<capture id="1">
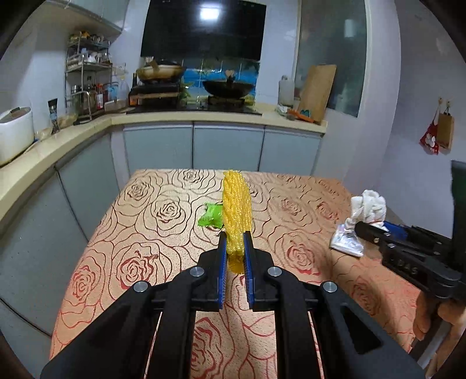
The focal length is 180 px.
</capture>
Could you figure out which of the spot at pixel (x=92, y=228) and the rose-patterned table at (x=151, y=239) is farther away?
the spot at pixel (x=92, y=228)
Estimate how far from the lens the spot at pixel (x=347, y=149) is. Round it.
0.77 metres
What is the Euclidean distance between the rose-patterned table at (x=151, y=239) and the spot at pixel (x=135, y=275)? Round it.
0.08 metres
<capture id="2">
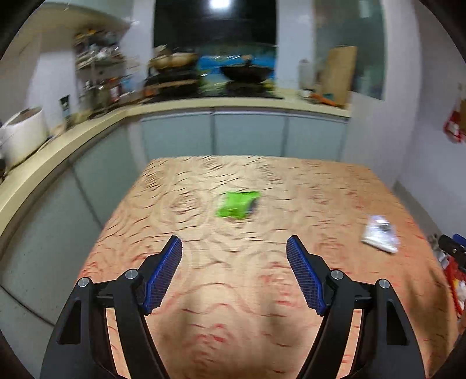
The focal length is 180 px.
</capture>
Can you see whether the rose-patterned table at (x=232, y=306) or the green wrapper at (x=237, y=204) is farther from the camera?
the green wrapper
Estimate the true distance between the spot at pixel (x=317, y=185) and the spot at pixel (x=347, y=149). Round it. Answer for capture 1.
0.48 metres
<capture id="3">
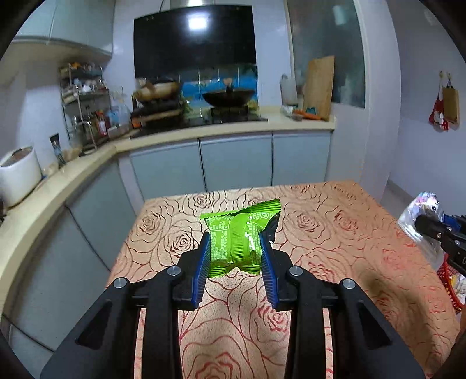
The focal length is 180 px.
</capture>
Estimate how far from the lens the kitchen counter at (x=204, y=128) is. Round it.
0.79 metres
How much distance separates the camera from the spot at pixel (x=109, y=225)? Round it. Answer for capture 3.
0.64 metres
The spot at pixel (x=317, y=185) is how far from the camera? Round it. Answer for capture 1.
0.50 metres
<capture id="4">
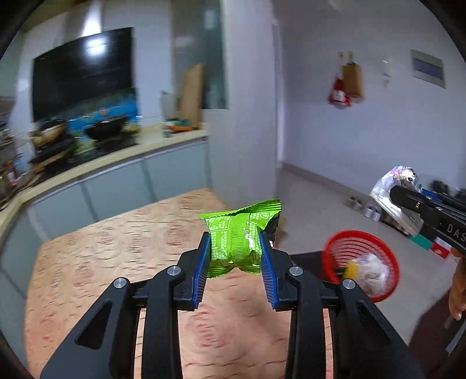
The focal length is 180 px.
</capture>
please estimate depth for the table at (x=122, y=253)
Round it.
0.34 metres
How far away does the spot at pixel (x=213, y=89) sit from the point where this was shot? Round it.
0.82 metres
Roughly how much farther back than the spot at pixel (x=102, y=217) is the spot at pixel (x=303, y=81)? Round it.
0.88 metres
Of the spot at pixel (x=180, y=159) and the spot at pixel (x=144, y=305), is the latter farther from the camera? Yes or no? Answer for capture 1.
no
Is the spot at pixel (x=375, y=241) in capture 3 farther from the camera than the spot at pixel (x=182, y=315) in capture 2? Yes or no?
yes
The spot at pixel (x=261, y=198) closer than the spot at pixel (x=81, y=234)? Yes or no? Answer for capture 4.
no
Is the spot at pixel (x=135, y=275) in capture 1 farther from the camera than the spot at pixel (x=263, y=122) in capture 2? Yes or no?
no
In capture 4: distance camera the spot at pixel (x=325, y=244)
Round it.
1.17 metres
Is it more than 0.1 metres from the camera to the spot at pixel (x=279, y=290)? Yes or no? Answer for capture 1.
no
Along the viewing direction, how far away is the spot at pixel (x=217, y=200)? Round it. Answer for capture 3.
0.46 metres
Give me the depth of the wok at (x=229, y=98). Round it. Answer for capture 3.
0.87 metres
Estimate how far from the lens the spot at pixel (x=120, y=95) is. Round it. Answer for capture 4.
1.01 metres
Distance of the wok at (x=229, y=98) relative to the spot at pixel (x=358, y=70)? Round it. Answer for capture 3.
0.70 metres
